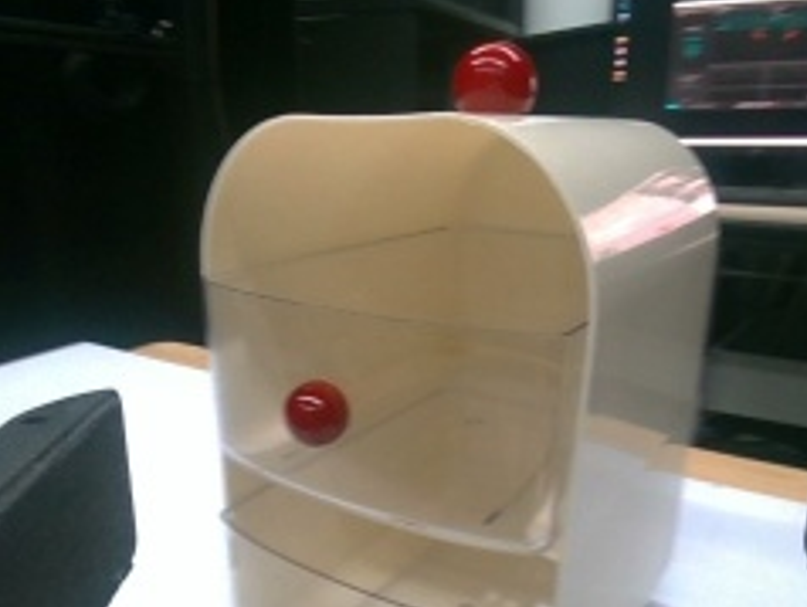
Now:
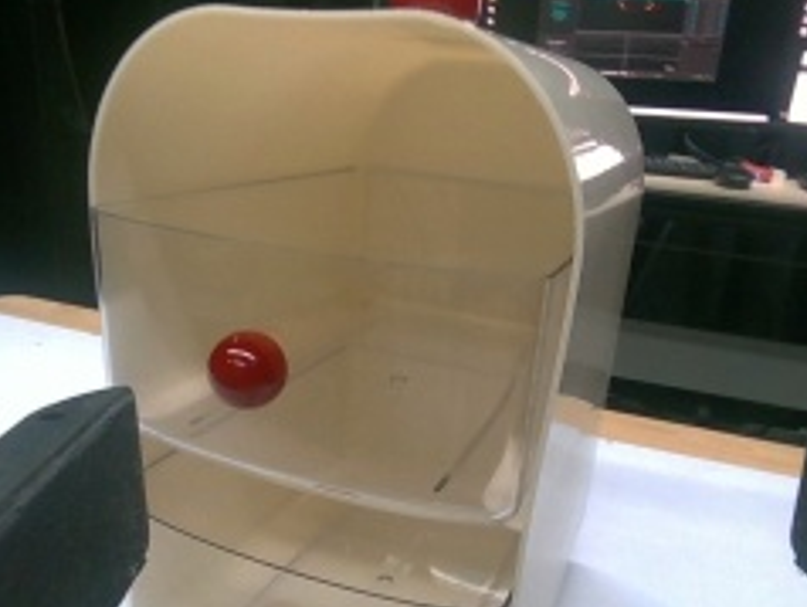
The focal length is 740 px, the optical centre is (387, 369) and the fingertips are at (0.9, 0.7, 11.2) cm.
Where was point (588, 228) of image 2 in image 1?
[613, 291]
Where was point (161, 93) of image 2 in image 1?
[258, 183]
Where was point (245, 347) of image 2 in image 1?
[314, 394]
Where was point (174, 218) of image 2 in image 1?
[270, 285]
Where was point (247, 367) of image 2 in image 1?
[315, 410]
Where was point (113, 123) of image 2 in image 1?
[220, 209]
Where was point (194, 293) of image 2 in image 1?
[285, 348]
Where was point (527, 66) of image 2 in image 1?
[543, 151]
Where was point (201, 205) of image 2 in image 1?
[298, 271]
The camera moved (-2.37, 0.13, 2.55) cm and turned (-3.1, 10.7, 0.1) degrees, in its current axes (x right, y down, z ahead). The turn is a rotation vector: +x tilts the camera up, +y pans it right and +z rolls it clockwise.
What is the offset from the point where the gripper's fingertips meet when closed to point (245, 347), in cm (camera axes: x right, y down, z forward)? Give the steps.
In image 1: (314, 394)
Lens distortion: small
With the camera's turn undone = (314, 394) rotated by (3.1, -10.7, -0.1) degrees = (170, 354)
Disparity in x = 170 - 245 = -75 px
Pixels from centre = 170 - 387 = -217 px
Depth = (focal length * move right - pixels from centre * move ahead) / disparity = (740 * (-2.37) - (-217) * 2.55) / (-75) = (-1753.8 - (-553.35)) / (-75) = -1200.45 / (-75) = 16.0 cm
Right of the camera = (x - centre x) * depth / focal length = (245 - 387) * 16.0 / 740 = -3.1 cm
Down from the camera = (y - centre y) * depth / focal length = (347 - 369) * 16.0 / 740 = -0.5 cm
Offset = (right, down, depth) - fingertips = (-3.1, -0.5, 16.0) - (0.9, 0.7, 11.2) = (-4.0, -1.2, 4.8) cm
Is that point where the fingertips would close? no
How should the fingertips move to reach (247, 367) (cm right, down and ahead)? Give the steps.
In image 1: (315, 410)
Lens distortion: small
With the camera's turn undone = (315, 410) rotated by (3.1, -10.7, -0.1) degrees = (171, 371)
Disparity in x = 171 - 247 = -76 px
Pixels from centre = 171 - 387 = -216 px
Depth = (focal length * move right - pixels from centre * move ahead) / disparity = (740 * (-2.37) - (-216) * 2.55) / (-76) = (-1753.8 - (-550.8)) / (-76) = -1203 / (-76) = 15.8 cm
Right of the camera = (x - centre x) * depth / focal length = (247 - 387) * 15.8 / 740 = -3.0 cm
Down from the camera = (y - centre y) * depth / focal length = (367 - 369) * 15.8 / 740 = 0.0 cm
Offset = (right, down, depth) - fingertips = (-3.0, 0.0, 15.8) - (0.9, 0.7, 11.2) = (-3.9, -0.7, 4.6) cm
Is that point where the fingertips would close? no
